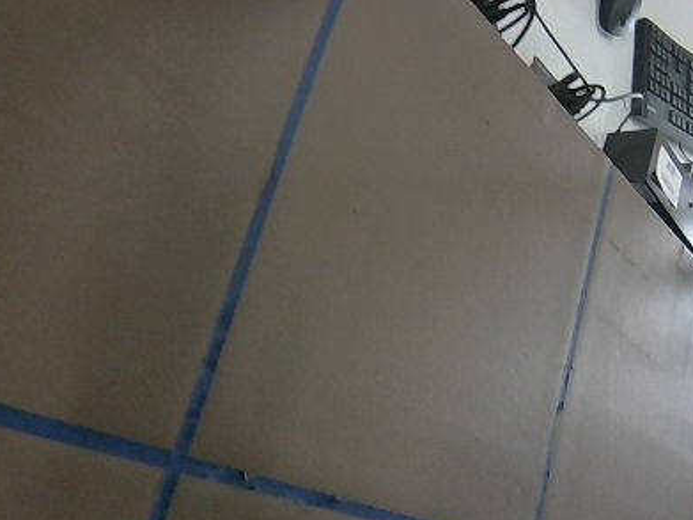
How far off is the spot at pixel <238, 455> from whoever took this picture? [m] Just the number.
0.482
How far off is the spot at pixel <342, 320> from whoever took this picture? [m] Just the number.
0.544
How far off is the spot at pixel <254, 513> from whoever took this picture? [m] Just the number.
0.489
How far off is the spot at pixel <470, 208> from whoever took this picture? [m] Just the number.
0.649
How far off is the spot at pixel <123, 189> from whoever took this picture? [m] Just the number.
0.429
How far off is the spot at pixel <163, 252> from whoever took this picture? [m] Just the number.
0.446
